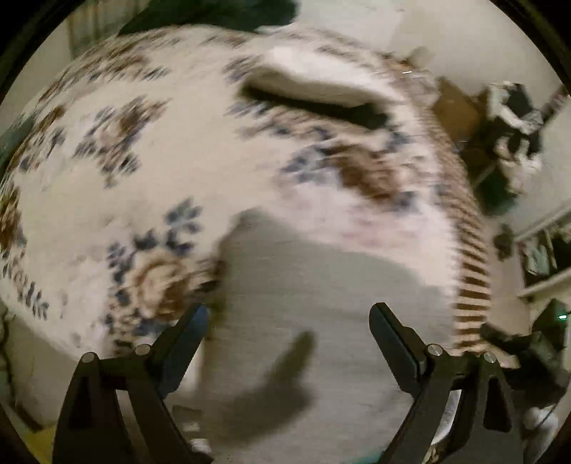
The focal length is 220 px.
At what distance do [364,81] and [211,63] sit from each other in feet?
0.984

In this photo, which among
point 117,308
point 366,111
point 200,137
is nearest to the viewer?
point 117,308

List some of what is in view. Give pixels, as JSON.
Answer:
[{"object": "grey fleecy pants", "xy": [314, 321]}, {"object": "bed", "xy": [186, 171]}]

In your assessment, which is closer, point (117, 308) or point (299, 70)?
point (117, 308)

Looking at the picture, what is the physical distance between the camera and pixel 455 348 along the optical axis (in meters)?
0.208

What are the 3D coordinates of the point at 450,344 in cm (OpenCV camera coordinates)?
(21.7, 13.7, 20.7)

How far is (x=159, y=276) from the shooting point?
0.570ft

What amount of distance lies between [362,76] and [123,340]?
0.477m

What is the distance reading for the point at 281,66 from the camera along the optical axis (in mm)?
256

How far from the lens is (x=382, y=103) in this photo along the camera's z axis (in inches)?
12.12

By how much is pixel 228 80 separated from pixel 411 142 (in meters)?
0.350

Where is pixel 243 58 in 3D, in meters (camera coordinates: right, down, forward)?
(-0.096, -0.398, 0.348)

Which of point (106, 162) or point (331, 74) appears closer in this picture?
point (106, 162)

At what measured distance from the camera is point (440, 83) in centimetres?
94.7

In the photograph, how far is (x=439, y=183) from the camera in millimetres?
309

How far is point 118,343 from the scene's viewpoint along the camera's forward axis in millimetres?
140

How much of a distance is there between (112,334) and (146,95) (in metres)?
0.351

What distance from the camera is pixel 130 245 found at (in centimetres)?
17.1
